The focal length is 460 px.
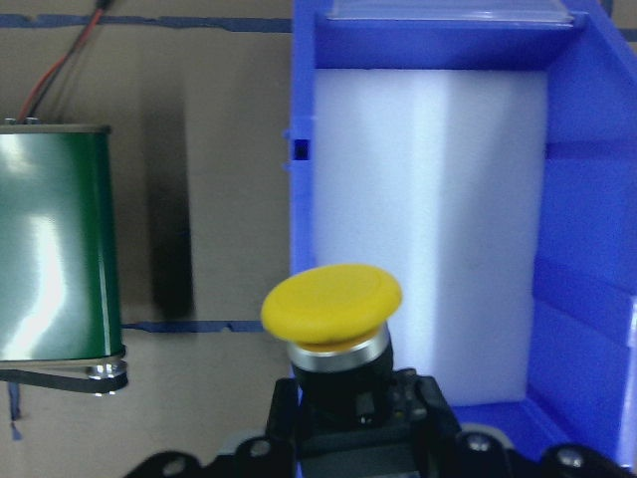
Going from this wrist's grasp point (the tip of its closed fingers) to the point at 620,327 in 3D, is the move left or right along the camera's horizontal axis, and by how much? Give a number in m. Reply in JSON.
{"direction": "right", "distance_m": 0.170}

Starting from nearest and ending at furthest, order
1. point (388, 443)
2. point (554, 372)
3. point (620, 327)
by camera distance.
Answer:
point (388, 443)
point (620, 327)
point (554, 372)

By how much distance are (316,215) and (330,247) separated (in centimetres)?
2.7

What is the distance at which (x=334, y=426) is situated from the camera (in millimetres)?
125

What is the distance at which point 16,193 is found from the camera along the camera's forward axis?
0.296 m

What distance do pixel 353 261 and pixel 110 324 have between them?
0.177 m

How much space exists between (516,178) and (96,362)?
12.93 inches

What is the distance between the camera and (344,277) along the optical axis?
0.503 feet

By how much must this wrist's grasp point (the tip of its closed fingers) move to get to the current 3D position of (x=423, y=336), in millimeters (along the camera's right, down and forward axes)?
(70, 19, 206)

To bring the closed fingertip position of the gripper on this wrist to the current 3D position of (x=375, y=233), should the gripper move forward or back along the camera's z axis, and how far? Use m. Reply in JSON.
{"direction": "forward", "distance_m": 0.192}

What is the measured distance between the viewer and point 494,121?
0.341m

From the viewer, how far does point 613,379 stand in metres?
0.286

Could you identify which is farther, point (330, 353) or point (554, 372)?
point (554, 372)

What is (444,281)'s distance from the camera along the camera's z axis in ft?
1.181

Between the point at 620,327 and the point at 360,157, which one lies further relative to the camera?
the point at 360,157

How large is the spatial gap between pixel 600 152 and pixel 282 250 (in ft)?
0.772

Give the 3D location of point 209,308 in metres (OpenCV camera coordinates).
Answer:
(-0.093, 0.058, 0.386)

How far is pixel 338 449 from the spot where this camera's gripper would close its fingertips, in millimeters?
45

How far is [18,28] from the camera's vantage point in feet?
1.131

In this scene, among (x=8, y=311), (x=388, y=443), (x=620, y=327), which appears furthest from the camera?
(x=8, y=311)

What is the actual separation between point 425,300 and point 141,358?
0.241 metres

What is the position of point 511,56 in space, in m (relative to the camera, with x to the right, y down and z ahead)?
(0.132, -0.127, 0.320)

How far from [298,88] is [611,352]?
24.8 centimetres

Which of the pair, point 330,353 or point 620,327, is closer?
point 330,353

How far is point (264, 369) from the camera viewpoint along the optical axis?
0.397 meters

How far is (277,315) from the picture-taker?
0.464ft

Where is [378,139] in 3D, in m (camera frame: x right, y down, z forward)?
(0.043, -0.073, 0.340)
